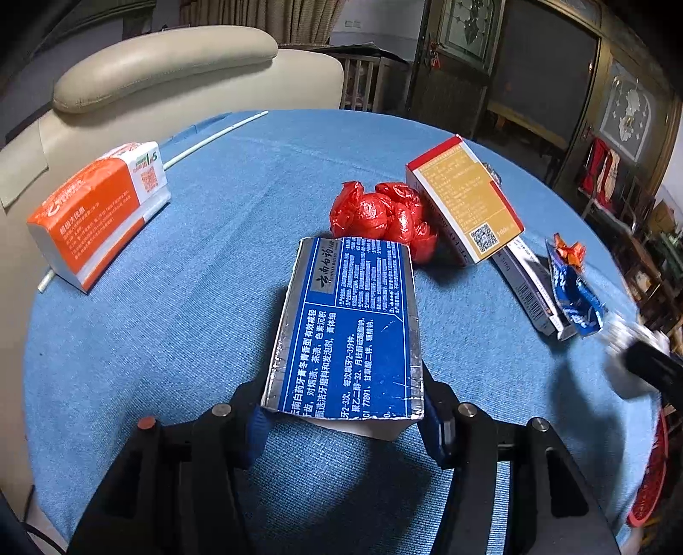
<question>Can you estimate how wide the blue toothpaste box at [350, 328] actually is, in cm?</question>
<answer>5.7 cm</answer>
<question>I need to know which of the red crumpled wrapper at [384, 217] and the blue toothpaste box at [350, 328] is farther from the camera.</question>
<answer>The red crumpled wrapper</answer>
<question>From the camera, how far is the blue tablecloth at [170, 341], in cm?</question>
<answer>13.1 cm</answer>
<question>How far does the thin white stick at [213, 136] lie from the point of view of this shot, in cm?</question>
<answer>36.3 cm</answer>
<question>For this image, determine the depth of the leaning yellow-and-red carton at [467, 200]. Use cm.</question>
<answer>14.8 cm</answer>
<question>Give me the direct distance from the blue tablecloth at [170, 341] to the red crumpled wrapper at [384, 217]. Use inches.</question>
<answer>5.9 in</answer>
